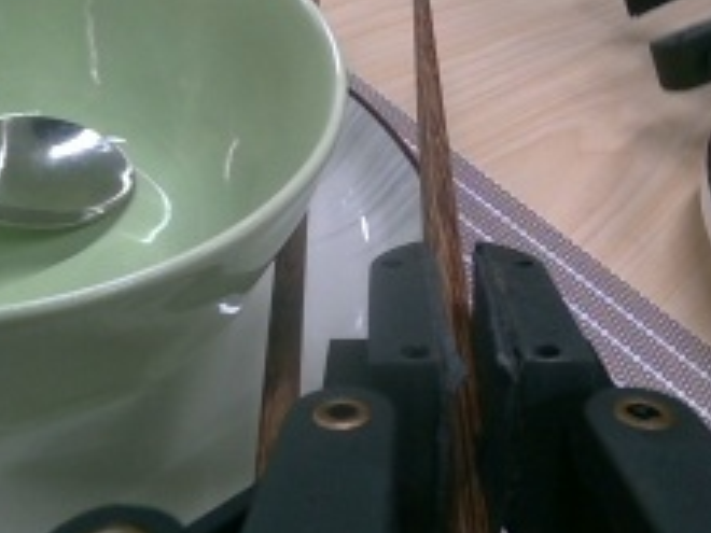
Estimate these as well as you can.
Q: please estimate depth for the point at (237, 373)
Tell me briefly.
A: 164 mm, roughly.
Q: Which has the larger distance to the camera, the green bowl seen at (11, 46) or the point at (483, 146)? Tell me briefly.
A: Probably the point at (483, 146).
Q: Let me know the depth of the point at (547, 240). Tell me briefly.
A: I'd estimate 227 mm.
